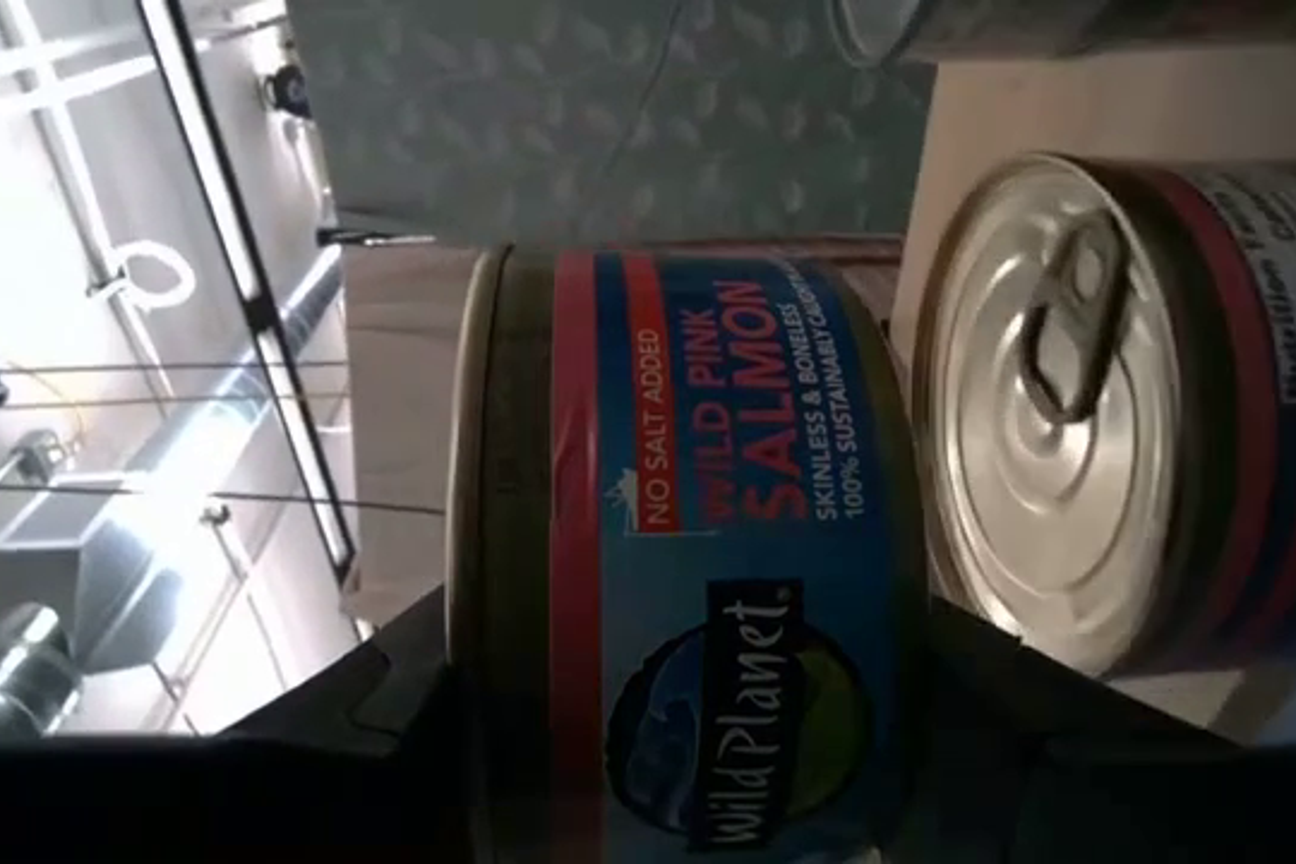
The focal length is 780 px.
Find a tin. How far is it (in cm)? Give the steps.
Pixel: (1138, 358)
Edges: (1136, 164), (1136, 670)
Apparent size = 670 − 164 = 506 px
Real size ≈ 7.0 cm
Distance from the camera = focal length × real size ÷ apparent size = 780 × 7.0 ÷ 506 = 10.8 cm
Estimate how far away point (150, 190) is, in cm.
284.8
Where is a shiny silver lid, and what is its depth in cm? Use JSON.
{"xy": [1050, 423], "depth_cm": 12.5}
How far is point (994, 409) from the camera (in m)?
0.145
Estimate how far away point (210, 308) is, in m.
3.054
